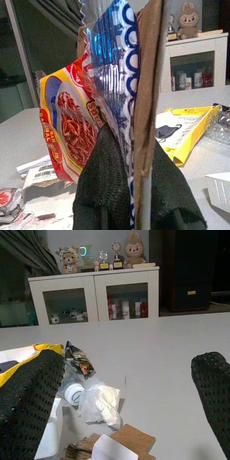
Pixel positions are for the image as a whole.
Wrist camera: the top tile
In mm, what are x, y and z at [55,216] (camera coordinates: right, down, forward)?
(-66, 113, 214)

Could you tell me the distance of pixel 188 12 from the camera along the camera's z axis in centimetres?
126.2

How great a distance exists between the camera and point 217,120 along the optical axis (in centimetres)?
37.4

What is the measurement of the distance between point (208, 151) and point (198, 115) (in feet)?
0.312

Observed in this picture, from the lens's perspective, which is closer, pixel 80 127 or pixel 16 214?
pixel 80 127

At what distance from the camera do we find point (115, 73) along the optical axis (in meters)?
0.068

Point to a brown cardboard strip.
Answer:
(146, 96)

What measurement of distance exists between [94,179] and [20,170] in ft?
1.008

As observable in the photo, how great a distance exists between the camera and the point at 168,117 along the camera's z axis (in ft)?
1.391

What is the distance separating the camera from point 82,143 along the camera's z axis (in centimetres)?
13.8

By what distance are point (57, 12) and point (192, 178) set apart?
1.377 metres

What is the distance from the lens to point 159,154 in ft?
0.231

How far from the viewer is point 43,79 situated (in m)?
0.141

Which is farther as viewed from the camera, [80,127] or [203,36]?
[203,36]

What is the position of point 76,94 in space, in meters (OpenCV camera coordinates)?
(-0.024, -0.013, 0.120)

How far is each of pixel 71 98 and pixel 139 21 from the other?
74 mm

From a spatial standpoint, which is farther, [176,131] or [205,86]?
[205,86]

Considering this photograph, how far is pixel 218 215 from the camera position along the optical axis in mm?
209
